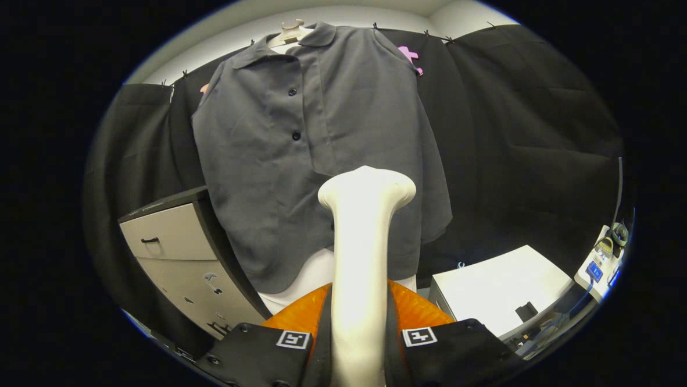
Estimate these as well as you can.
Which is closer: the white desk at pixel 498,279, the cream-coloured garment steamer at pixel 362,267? the cream-coloured garment steamer
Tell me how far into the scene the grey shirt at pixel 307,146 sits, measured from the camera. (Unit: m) 0.281 m
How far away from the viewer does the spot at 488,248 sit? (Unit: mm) 932 mm
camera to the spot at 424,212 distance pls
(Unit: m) 0.336 m
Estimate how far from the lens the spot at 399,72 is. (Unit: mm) 247 mm
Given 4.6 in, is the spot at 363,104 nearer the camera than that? no
